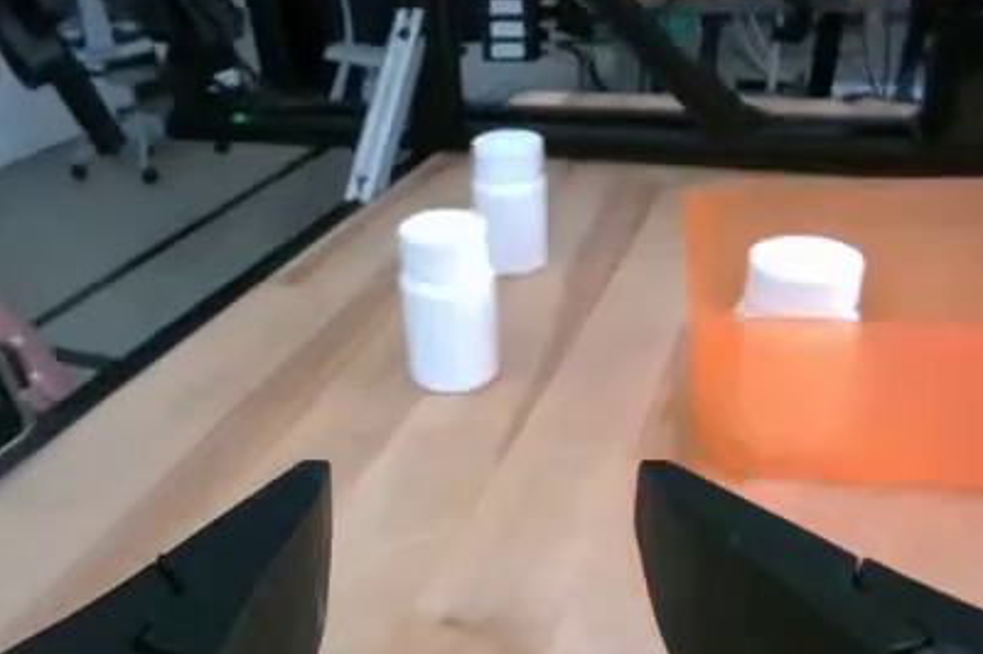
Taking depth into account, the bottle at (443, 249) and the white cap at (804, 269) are 5.1 in apart.
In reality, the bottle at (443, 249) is 1.5 in wide.
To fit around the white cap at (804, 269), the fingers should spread 1.4 in.
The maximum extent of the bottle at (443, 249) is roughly 3.0 in.
